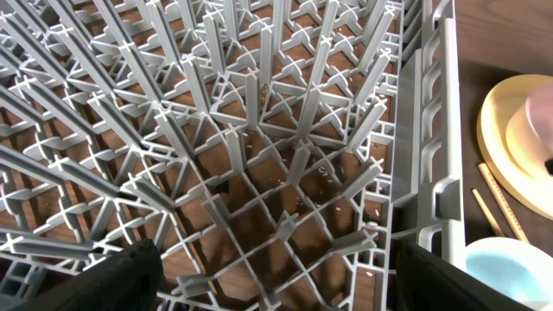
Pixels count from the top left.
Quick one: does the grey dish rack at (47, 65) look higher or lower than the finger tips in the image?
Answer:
higher
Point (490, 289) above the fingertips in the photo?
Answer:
no
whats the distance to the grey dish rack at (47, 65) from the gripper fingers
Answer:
33.1 cm
